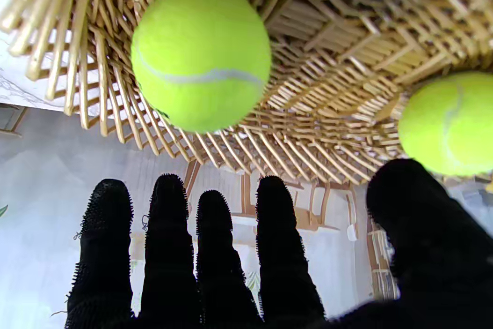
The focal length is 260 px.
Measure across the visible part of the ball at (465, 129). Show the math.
Physical size ≈ 6.0 cm
Edge pixels: (452, 75), (476, 172)
Apparent size = √((476 - 452)² + (172 - 75)²) = 100 px
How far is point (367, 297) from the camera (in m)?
0.743
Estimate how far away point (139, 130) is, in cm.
18.6
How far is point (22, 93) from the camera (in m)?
0.269
